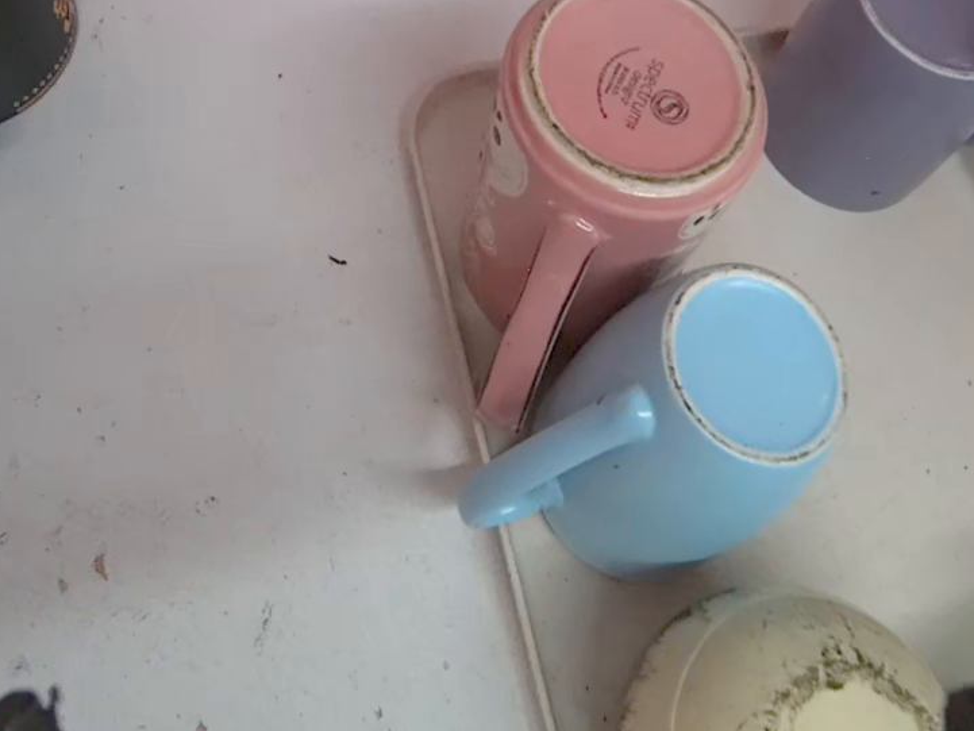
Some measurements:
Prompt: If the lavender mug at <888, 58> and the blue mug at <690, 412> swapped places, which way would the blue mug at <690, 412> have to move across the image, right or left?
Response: Right.

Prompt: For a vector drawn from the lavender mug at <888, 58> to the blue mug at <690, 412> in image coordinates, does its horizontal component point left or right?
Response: Left.

